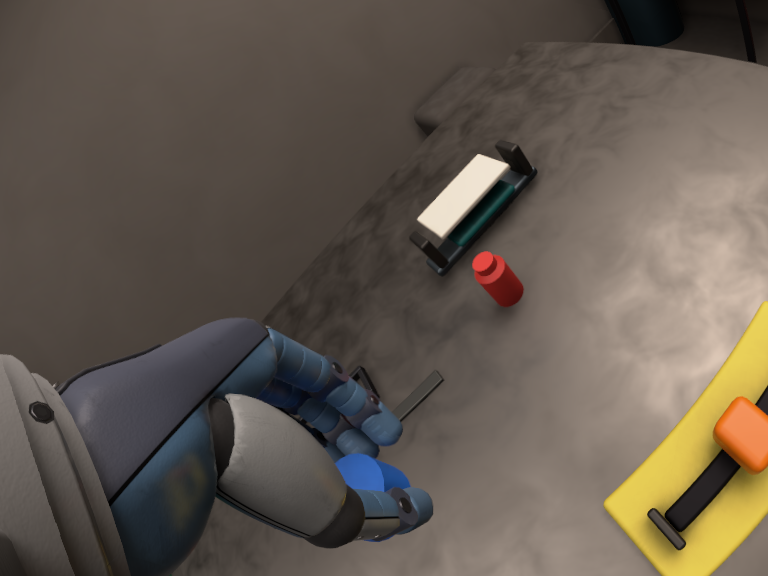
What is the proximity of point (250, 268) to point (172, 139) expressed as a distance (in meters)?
0.60

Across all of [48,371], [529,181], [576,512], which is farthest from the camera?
[48,371]

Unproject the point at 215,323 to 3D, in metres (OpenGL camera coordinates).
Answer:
(-0.049, -0.010, -0.106)

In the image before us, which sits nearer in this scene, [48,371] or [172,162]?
[172,162]

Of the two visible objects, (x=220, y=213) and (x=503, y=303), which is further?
(x=220, y=213)

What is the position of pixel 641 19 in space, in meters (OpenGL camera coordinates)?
(1.327, 1.384, -1.369)

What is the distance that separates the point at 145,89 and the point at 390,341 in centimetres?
124.6

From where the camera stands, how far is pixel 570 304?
36.5 centimetres

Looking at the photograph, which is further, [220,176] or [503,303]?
[220,176]

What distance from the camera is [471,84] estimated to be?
1291mm

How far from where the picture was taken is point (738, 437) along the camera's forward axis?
0.16 metres

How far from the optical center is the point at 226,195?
53.35 inches

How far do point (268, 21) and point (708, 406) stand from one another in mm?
1501

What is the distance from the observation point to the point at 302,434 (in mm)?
82

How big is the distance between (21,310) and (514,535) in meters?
1.90

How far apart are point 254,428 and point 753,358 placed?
1.117 ft

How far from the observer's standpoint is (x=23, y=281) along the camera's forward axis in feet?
3.70

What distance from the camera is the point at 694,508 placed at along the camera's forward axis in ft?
0.59

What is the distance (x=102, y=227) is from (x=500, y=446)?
151.0cm

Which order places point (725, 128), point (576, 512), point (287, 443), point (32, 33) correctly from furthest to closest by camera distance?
1. point (32, 33)
2. point (725, 128)
3. point (576, 512)
4. point (287, 443)

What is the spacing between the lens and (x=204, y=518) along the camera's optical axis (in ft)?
0.19

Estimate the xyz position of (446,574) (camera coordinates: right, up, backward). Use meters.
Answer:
(0.058, -0.266, -0.292)

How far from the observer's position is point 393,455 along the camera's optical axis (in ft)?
1.35
